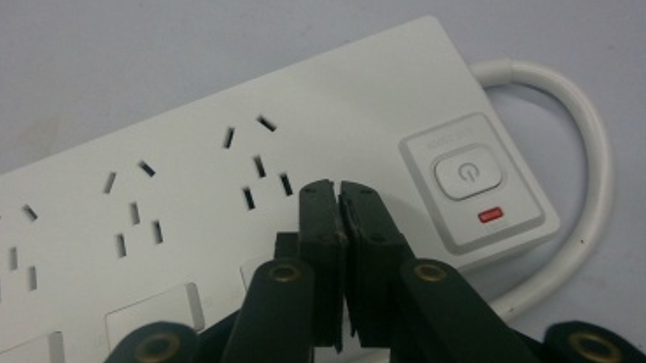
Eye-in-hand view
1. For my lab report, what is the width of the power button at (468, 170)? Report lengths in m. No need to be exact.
around 0.02 metres
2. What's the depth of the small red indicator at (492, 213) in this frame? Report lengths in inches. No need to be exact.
around 4 inches
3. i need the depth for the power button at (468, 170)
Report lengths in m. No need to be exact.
around 0.11 metres
